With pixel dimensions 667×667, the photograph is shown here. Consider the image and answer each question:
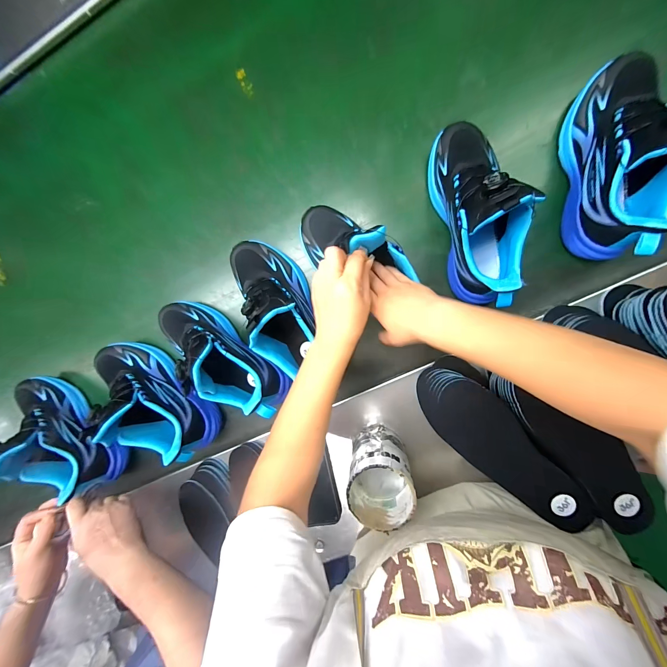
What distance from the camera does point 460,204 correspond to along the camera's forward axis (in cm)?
36.3

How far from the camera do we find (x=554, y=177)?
16.93 inches

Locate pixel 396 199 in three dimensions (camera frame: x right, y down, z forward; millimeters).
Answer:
(100, -213, 464)

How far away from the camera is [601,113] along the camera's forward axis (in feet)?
1.221

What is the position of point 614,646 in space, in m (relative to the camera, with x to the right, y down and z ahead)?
(0.145, 0.161, 0.150)

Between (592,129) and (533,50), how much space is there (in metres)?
0.155

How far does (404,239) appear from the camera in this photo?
46.6 cm

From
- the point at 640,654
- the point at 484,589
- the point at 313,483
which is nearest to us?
the point at 640,654

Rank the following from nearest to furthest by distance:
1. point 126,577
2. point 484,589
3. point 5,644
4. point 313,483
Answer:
point 484,589, point 313,483, point 126,577, point 5,644

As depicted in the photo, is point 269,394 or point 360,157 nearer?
point 269,394

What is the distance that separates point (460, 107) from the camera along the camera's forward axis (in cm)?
44.1

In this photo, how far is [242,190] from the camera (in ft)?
1.605

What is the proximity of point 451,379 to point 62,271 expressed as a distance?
60.68 inches

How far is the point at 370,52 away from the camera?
454mm

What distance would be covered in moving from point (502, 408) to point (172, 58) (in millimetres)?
747

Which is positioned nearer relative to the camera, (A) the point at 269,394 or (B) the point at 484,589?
(B) the point at 484,589

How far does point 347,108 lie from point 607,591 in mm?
601

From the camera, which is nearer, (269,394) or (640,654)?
(640,654)

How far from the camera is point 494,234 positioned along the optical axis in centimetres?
41.7

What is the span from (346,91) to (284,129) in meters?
0.113

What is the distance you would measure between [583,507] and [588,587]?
24.4 cm

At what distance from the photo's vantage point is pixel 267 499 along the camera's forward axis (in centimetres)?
27.5

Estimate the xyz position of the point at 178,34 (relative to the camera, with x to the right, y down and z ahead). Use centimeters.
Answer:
(-26.4, -50.8, 49.4)
